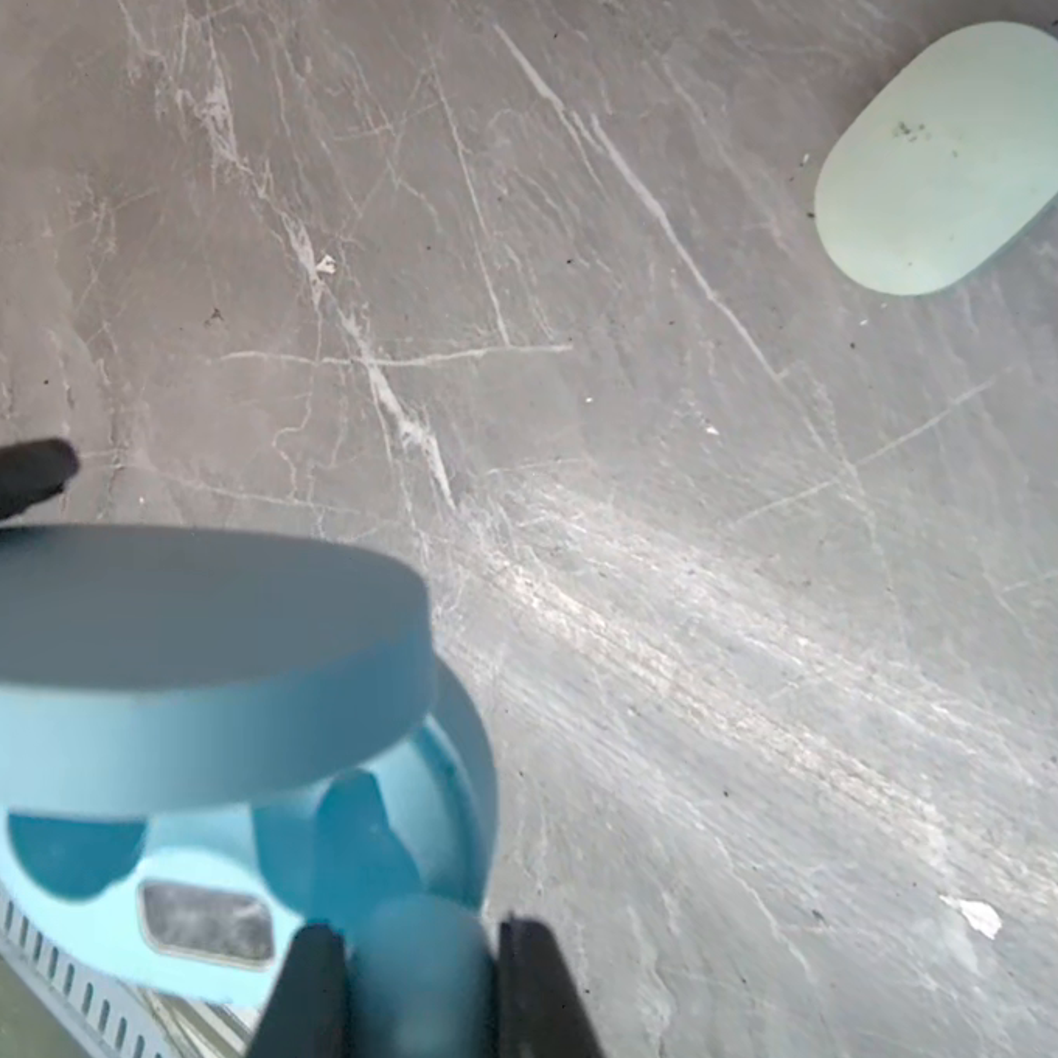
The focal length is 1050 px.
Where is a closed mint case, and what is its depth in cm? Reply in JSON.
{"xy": [953, 153], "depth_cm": 22.1}
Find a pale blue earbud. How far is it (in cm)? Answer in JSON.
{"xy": [423, 1024], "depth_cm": 8.3}
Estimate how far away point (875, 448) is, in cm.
26.1
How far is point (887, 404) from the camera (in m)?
0.258
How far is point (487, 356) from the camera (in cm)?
31.8
